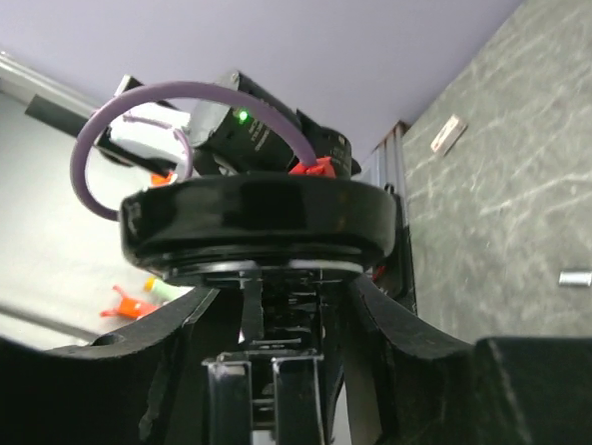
Query: Which of these is closer to the viewer: the surface at (500, 57) or the surface at (538, 366)?
Result: surface at (538, 366)
Query: What's the depth of the surface at (434, 334) in this frame? Answer in centimeters. Number only.
Result: 7.7
Query: Which of these is closer to the viewer: the surface at (198, 147) or the surface at (94, 11)?
Result: surface at (198, 147)
Query: How far from the camera would you say the surface at (524, 294) is? Answer in centimeters. Number only.
Result: 35.1
Query: 100 cm — is the surface at (77, 80) closer than that to the camera? (Y/N)
Result: Y
